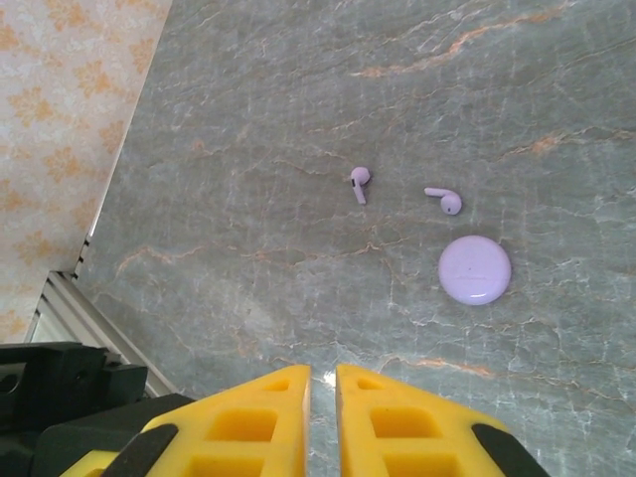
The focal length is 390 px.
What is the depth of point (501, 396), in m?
0.268
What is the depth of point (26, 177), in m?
0.576
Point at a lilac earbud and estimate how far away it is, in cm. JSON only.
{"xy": [361, 174], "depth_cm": 34.1}
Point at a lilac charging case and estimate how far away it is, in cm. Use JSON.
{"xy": [475, 270], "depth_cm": 26.9}
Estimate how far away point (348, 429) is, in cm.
6.3
